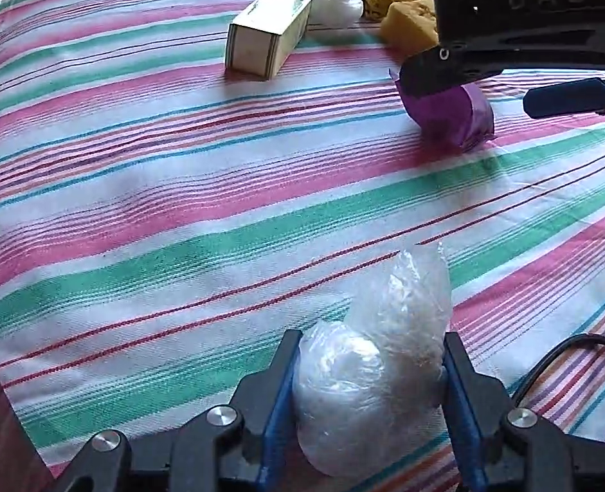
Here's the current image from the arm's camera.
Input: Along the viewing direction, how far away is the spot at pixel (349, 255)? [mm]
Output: 153 millimeters.
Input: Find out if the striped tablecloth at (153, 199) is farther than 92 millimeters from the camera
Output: Yes.
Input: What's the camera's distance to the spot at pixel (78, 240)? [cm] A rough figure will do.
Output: 14 centimeters.
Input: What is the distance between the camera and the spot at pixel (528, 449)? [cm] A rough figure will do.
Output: 6 centimeters.
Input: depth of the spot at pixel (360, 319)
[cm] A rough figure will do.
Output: 11 centimeters.
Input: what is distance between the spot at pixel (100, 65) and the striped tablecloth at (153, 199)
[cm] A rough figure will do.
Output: 12 centimeters.
